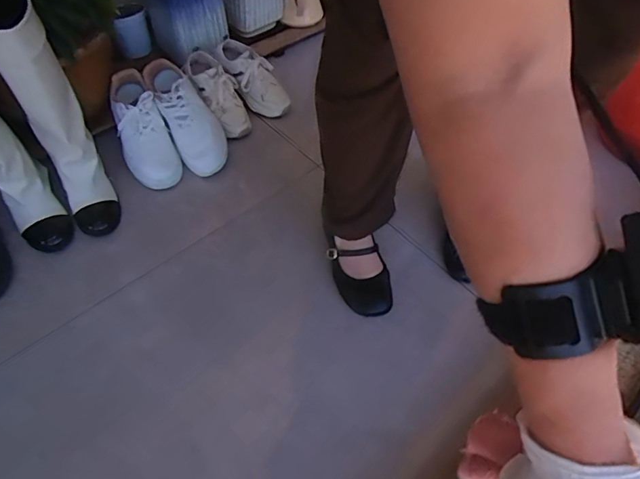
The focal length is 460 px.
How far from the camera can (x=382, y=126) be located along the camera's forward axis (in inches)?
25.72

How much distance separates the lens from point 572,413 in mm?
220

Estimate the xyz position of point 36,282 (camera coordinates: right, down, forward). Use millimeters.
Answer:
(-498, 75, 783)

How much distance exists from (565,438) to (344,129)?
493 millimetres

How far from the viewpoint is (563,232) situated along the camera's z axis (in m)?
0.22

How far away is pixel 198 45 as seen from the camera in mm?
1035

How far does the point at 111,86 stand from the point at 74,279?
41.6 centimetres

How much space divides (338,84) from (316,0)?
0.80 m

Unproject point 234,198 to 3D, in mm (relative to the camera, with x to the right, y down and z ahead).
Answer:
(-186, -91, 988)

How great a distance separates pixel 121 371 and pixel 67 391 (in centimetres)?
8.3

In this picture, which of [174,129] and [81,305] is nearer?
[81,305]

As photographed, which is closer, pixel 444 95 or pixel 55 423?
pixel 444 95

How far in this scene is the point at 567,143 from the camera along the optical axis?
0.23m

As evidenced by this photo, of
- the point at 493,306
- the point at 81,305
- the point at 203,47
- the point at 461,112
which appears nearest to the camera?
the point at 461,112

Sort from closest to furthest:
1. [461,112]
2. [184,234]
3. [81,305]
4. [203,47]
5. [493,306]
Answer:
[461,112] → [493,306] → [81,305] → [184,234] → [203,47]

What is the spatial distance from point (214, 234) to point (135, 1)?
1.944ft

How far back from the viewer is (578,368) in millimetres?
219

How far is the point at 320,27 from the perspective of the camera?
1294 mm

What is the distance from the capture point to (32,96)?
72.0 cm

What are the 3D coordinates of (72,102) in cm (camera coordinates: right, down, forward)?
(-42.3, -23.4, 75.5)

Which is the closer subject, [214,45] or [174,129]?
[174,129]

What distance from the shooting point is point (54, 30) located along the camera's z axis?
0.68 metres

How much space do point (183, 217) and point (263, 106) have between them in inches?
13.12
